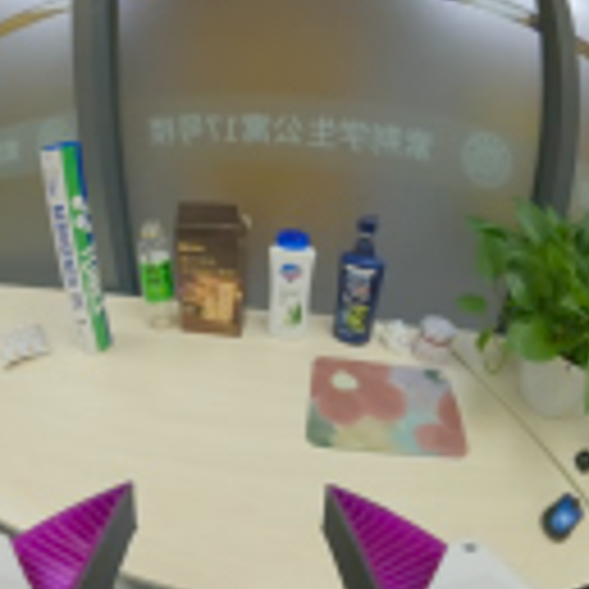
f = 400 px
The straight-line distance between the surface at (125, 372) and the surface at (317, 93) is 64.7 cm.
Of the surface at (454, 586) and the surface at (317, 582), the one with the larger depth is the surface at (317, 582).
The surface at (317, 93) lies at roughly 72.8 cm from the camera.
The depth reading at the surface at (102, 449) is 49.3 cm.
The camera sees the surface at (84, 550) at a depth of 9.0 cm.
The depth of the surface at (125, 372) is 64.8 cm.
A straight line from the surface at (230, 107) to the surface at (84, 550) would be 81.2 cm long.
